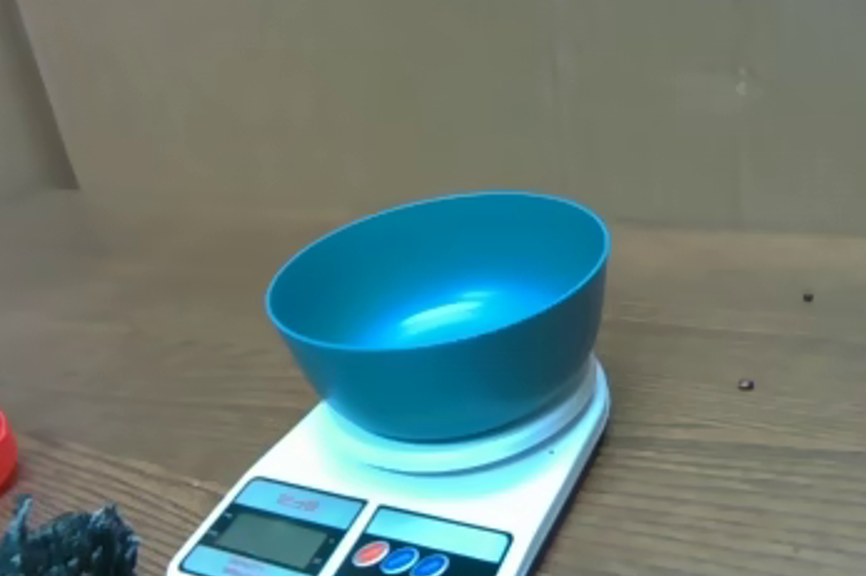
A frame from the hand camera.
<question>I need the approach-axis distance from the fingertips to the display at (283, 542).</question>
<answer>0.199 metres.</answer>
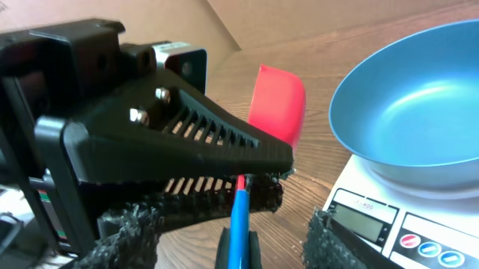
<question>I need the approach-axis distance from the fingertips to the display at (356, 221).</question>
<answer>0.124 metres.</answer>
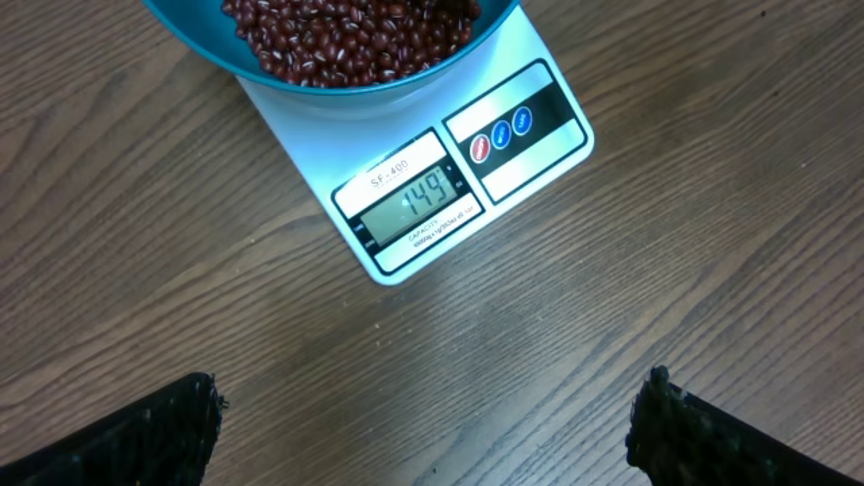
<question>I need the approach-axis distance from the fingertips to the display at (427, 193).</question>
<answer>0.164 metres.</answer>
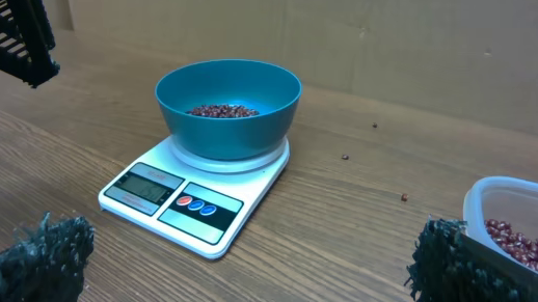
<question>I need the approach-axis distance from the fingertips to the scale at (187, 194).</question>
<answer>0.211 metres.</answer>
